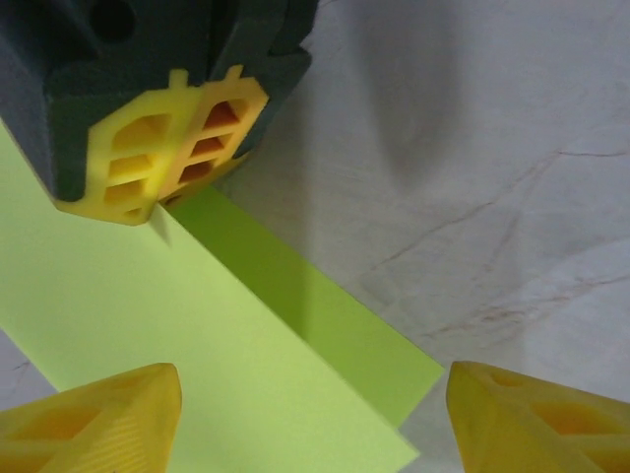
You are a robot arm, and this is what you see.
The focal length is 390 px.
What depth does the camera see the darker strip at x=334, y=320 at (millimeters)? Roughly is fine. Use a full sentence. The distance from the camera to the darker strip at x=334, y=320 is 120 millimeters.
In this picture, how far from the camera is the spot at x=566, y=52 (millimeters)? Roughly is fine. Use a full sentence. The spot at x=566, y=52 has a depth from the camera of 109 millimeters.
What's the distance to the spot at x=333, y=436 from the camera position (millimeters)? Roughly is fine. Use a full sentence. The spot at x=333, y=436 has a depth from the camera of 110 millimeters.
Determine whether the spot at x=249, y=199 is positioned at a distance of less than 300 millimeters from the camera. yes
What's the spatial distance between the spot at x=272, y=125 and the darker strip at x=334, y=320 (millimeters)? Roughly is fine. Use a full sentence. The distance separating the spot at x=272, y=125 and the darker strip at x=334, y=320 is roughly 67 millimeters.
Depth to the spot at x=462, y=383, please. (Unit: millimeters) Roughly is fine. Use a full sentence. The spot at x=462, y=383 is at a depth of 86 millimeters.
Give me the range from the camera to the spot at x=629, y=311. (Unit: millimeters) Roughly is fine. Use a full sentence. The depth at the spot at x=629, y=311 is 102 millimeters.
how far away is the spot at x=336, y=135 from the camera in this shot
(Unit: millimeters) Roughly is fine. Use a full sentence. The picture puts the spot at x=336, y=135 at a depth of 124 millimeters.
